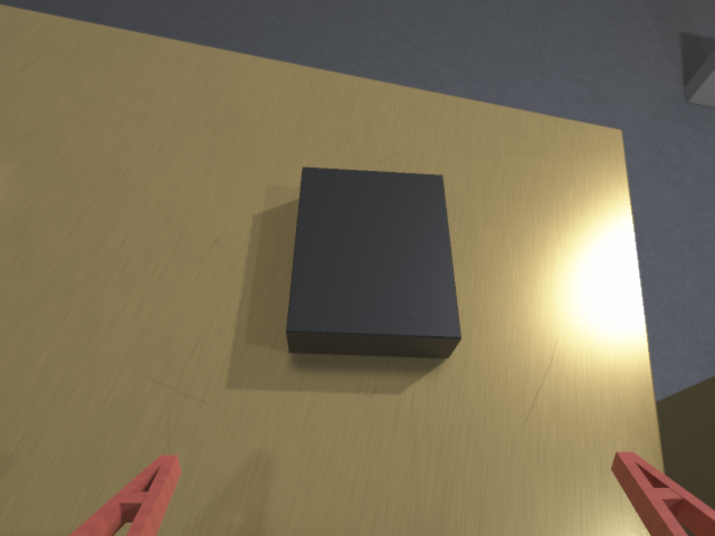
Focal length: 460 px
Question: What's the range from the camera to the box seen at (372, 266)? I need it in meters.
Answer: 0.245 meters.

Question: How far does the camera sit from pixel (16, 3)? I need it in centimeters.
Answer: 163.7 centimeters.

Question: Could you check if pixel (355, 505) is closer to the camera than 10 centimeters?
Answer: No.

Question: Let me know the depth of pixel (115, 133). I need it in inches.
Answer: 12.6 inches.

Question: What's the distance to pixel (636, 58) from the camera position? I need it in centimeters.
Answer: 173.0 centimeters.

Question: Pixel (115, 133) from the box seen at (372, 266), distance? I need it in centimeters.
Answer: 21.2 centimeters.

